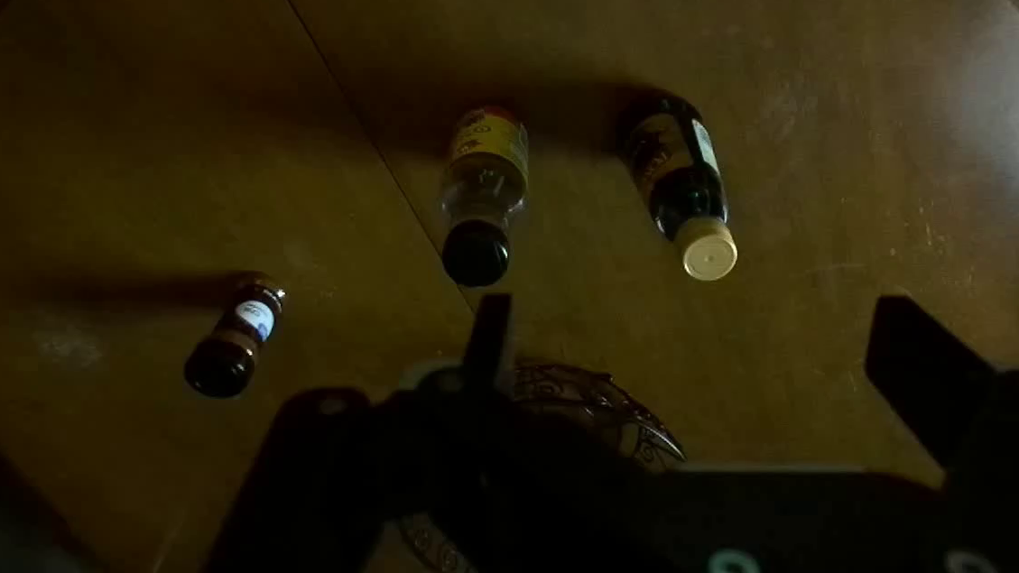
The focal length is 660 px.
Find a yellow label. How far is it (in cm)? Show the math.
Location: (491, 134)
Edges: (457, 130), (527, 146)
Apparent size = sqrt((527 - 457)**2 + (146 - 130)**2) = 72 px
Actual size ~ 5.7 cm
Distance from the camera = focal length * actual size / apparent size = 660 * 5.7 / 72 = 52.2 cm
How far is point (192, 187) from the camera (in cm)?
58.4
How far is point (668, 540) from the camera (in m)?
0.072
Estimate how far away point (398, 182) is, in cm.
59.0
